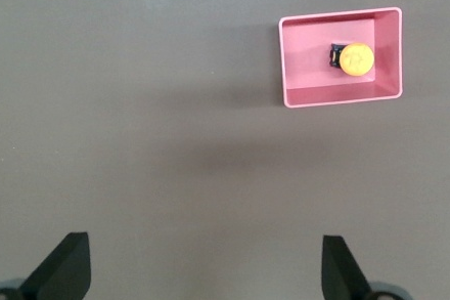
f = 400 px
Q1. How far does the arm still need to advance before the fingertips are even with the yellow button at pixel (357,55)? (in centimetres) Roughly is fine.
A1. 30 centimetres

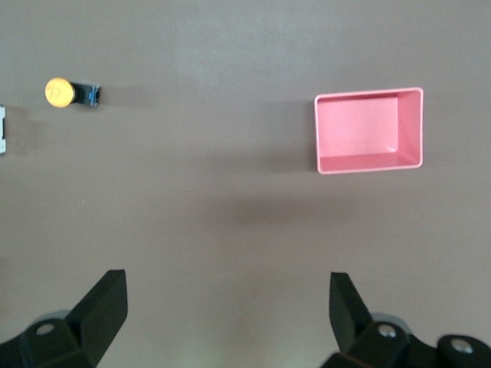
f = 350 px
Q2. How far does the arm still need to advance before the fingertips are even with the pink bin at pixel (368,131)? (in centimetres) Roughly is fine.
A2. 38 centimetres

